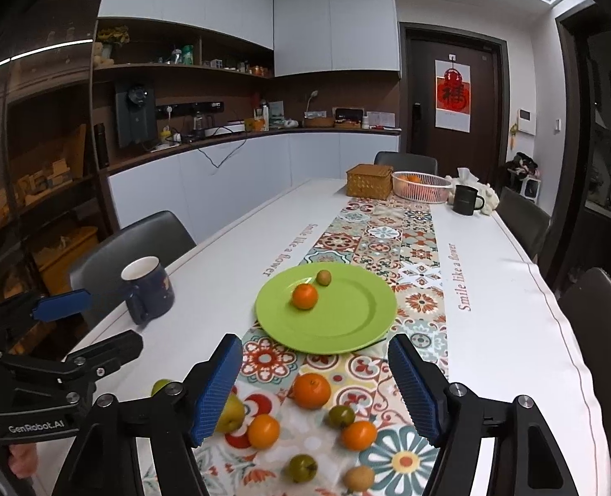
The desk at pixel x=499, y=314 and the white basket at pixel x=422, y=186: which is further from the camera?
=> The white basket.
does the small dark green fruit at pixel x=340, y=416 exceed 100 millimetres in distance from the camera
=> Yes.
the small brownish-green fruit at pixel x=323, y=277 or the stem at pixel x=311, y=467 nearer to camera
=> The stem.
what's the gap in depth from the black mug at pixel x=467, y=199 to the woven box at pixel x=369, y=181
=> Approx. 148 millimetres.
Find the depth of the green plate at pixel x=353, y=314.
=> Approx. 384 millimetres.
